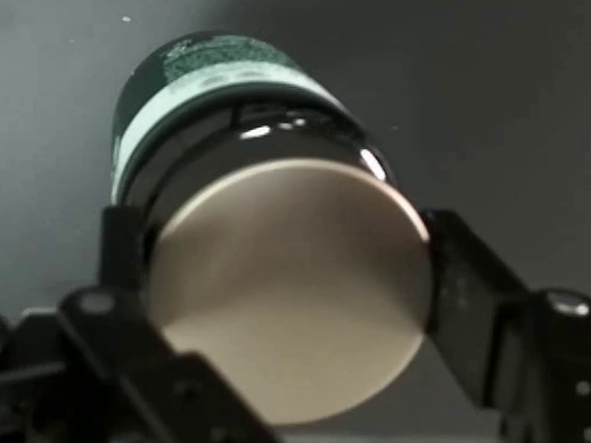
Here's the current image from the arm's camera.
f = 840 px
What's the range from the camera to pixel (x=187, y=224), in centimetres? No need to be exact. It's roughly 15 cm from the lens.
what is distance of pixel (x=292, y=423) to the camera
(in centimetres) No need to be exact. About 17 cm from the camera.
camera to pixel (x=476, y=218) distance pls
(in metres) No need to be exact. About 0.41 m from the camera.
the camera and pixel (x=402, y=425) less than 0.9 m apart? yes
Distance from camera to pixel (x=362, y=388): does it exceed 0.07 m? yes
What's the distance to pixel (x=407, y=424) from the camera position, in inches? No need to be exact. Roughly 18 in from the viewpoint.
